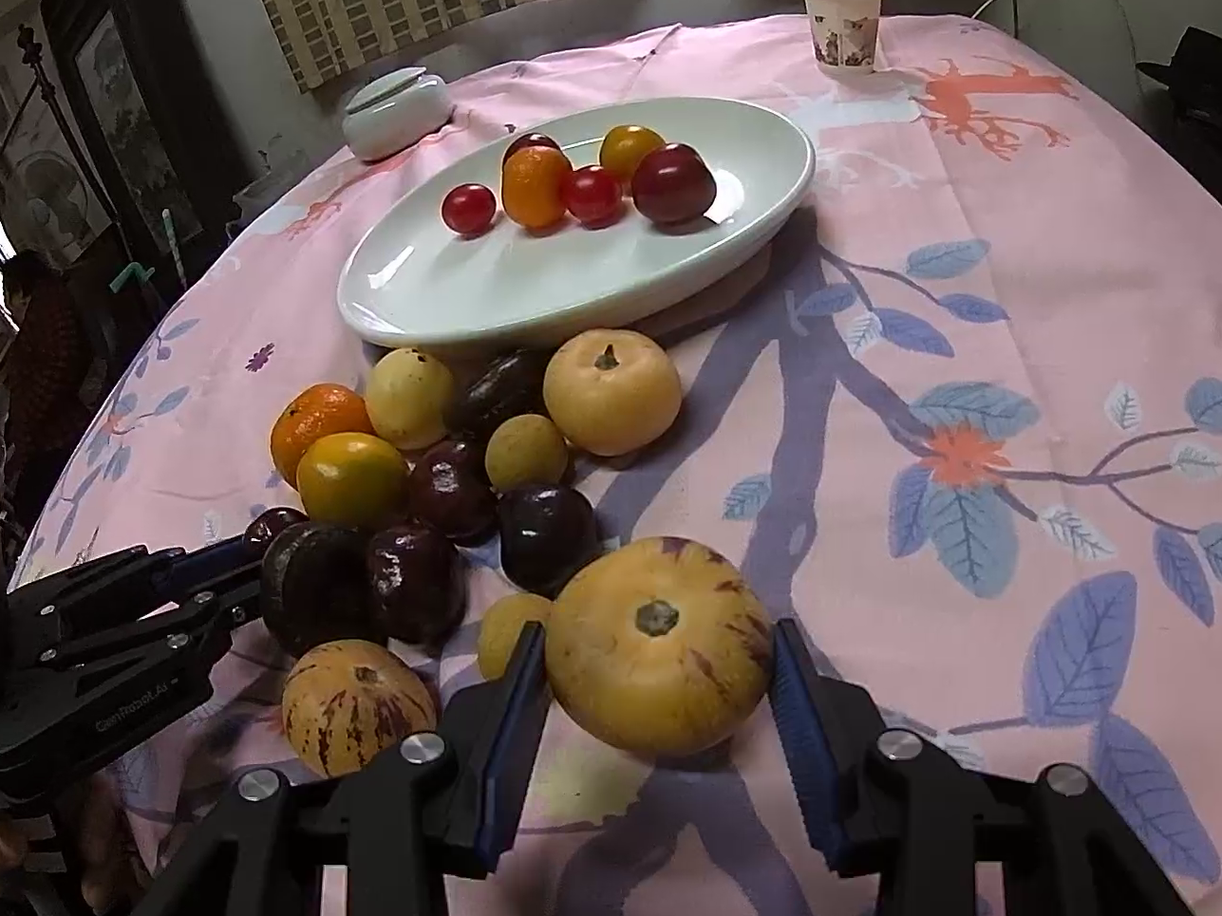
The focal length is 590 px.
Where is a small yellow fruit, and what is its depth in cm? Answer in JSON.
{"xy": [505, 620], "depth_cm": 14.2}
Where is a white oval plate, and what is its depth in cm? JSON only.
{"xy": [421, 286], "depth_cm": 29.0}
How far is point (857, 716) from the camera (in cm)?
8.3
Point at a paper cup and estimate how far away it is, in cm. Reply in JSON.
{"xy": [842, 11], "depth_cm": 34.8}
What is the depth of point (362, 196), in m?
0.464
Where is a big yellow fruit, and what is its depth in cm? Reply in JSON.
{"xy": [658, 637], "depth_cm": 10.5}
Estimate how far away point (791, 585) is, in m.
0.152
